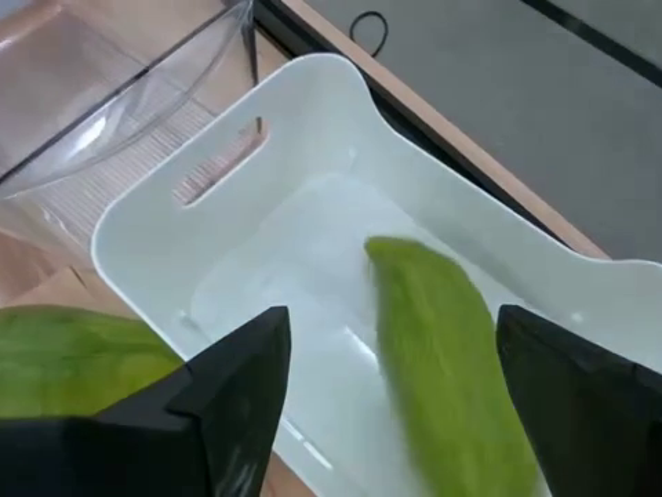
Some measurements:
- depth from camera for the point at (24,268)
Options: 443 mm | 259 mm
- 259 mm
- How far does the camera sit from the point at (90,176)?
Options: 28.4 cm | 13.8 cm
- 28.4 cm
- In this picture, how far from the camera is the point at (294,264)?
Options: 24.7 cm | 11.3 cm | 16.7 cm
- 24.7 cm
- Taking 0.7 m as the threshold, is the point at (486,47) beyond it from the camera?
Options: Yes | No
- Yes
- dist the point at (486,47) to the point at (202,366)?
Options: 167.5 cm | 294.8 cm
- 167.5 cm
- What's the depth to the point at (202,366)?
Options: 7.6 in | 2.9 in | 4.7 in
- 2.9 in
